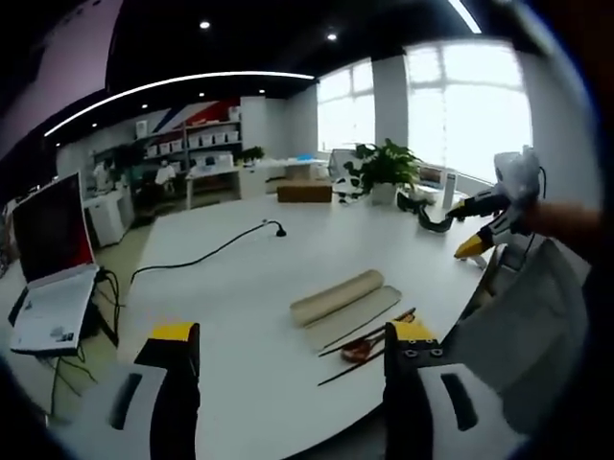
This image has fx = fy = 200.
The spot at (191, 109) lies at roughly 4.4m from the camera.
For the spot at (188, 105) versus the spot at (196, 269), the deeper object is the spot at (188, 105).
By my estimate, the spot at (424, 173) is 1.9m from the camera.
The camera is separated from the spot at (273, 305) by 0.4m.
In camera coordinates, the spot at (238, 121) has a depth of 4.8m.
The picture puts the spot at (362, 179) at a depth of 1.0m.
